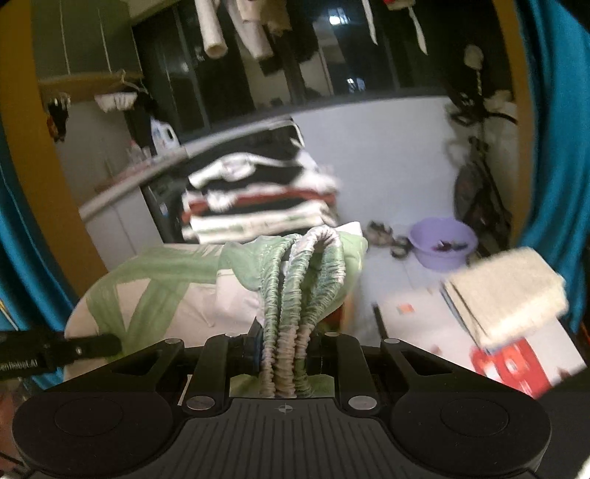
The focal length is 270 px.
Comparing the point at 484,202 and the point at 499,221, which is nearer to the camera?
the point at 499,221

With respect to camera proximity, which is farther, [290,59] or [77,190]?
[290,59]

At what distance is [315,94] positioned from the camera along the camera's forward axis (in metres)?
1.685

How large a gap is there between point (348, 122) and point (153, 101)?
1.487m

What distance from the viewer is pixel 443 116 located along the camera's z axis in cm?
149.4

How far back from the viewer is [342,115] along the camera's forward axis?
1.660 meters

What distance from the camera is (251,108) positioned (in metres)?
1.803

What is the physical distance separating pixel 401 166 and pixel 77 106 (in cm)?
228.6

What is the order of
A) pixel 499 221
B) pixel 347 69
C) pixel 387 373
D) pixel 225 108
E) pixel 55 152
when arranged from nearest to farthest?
pixel 387 373
pixel 55 152
pixel 499 221
pixel 347 69
pixel 225 108

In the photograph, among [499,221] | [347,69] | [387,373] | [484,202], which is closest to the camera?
[387,373]

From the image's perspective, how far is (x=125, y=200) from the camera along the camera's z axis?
127.7 cm

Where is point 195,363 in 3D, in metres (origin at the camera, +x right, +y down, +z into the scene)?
(-0.028, 0.035, 0.081)

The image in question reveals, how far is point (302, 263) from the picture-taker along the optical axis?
11.2 cm

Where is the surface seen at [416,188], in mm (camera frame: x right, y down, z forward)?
(1002, -492, 1822)

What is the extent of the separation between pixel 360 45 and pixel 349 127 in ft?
2.083

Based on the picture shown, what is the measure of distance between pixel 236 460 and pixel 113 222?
55.93 inches

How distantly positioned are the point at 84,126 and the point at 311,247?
6.443 ft

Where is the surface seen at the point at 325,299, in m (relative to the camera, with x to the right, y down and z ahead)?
(0.017, 0.017, 0.107)

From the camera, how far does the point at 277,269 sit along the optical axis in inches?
4.47

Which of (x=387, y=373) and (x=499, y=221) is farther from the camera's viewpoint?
(x=499, y=221)

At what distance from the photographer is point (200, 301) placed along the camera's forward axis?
0.527 ft

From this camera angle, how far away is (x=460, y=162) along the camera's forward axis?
1.631 metres

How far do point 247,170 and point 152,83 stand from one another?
1832mm
